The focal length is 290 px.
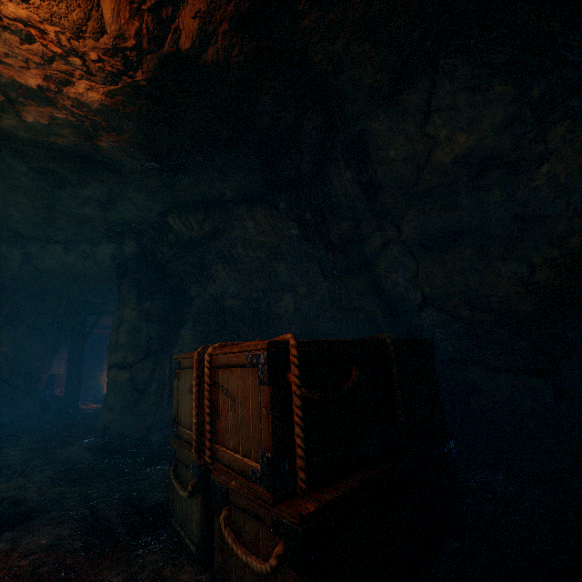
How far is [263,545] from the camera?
1.73 meters

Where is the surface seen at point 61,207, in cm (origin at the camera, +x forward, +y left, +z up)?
(654, 516, 187)

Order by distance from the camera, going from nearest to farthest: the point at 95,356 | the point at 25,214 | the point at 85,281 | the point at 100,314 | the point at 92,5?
the point at 92,5 < the point at 25,214 < the point at 85,281 < the point at 100,314 < the point at 95,356

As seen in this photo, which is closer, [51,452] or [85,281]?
[51,452]

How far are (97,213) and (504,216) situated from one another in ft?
26.2

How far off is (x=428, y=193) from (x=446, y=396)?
336 cm

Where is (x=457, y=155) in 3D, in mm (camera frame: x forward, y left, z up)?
(4160, -2386, 1944)

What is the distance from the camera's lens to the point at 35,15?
7.83ft

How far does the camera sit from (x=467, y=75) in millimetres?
3518

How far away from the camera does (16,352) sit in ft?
34.4

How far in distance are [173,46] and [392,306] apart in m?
5.47

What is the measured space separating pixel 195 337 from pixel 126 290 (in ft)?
7.94

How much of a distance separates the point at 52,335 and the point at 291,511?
46.5 ft

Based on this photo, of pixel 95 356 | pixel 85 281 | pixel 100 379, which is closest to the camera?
pixel 85 281

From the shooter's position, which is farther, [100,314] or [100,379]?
[100,379]

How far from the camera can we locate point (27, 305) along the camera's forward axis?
10.9m

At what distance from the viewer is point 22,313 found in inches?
422

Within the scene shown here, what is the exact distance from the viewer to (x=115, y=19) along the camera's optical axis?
2504 mm

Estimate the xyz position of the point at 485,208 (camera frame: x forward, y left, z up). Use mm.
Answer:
(4414, -2945, 1248)

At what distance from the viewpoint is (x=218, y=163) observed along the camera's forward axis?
17.1 ft

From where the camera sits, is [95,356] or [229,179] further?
[95,356]

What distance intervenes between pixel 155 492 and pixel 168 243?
17.4ft

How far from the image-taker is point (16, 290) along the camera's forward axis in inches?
391
